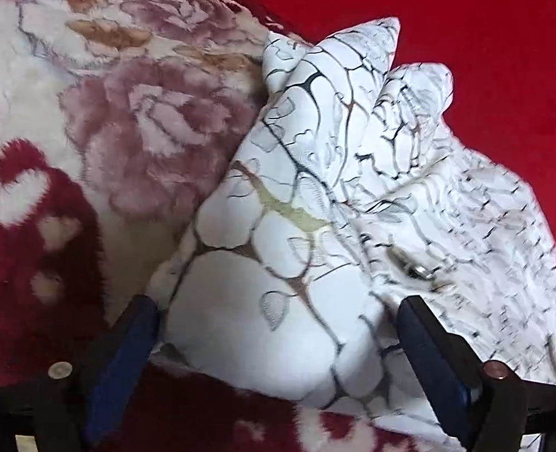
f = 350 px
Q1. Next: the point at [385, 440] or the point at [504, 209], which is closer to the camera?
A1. the point at [385, 440]

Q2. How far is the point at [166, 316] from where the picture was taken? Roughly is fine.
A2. approximately 11 centimeters

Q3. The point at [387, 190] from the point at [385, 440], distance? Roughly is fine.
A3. approximately 16 centimeters

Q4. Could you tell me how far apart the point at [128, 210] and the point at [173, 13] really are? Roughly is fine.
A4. approximately 23 centimeters

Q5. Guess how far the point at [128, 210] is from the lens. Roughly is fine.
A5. approximately 15 centimeters

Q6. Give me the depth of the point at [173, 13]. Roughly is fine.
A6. approximately 27 centimeters

